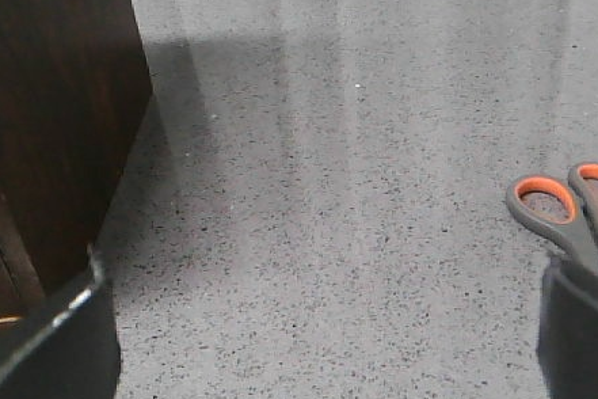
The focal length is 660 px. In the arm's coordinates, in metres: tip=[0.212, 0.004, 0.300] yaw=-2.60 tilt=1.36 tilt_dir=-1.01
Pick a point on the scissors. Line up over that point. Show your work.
Scissors: at (586, 221)
Going straight down, the gripper lands: below the image
Error right in the image ~ 0.133 m
Error up in the image ~ 0.208 m
Image right, in the arm's axes = (cos(yaw), sin(yaw)) = (cos(-2.60), sin(-2.60)) = (-0.857, -0.516)
Image up, in the arm's axes = (-sin(yaw), cos(yaw)) = (0.516, -0.857)
Move = error right * image right + error up * image up = 0.133 * (-0.857, -0.516) + 0.208 * (0.516, -0.857) = (-0.007, -0.247) m
New position = tip + move = (0.212, 0.004) + (-0.007, -0.247) = (0.205, -0.243) m
Length of the move = sqrt((-0.007)**2 + (-0.247)**2) = 0.247 m
Lined up before the move (within 0.02 m)? 0.247 >= 0.02, so no
